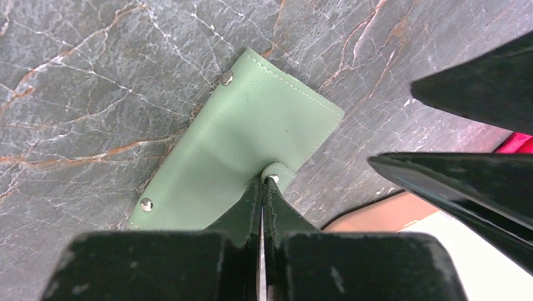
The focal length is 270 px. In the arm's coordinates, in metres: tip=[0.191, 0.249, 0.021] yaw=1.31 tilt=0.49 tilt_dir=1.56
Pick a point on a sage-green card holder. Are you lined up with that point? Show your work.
Sage-green card holder: at (265, 121)
Where the gripper would land: (246, 157)
Gap right in the picture ~ 0.006 m
Gap up in the picture ~ 0.034 m
Picture right, in the arm's axes = (cos(yaw), sin(yaw)) = (cos(1.31), sin(1.31)) = (0.258, 0.966)
Picture up, in the arm's axes = (-sin(yaw), cos(yaw)) = (-0.966, 0.258)
Move = gap right * picture right + gap up * picture up = 0.006 * (0.258, 0.966) + 0.034 * (-0.966, 0.258) = (-0.031, 0.015) m
New position = tip + move = (0.191, 0.249) + (-0.031, 0.015) = (0.160, 0.264) m
Length of the move = sqrt((-0.031)**2 + 0.015**2) = 0.034 m
Lined up (within 0.02 m)? 0.034 >= 0.02, so no
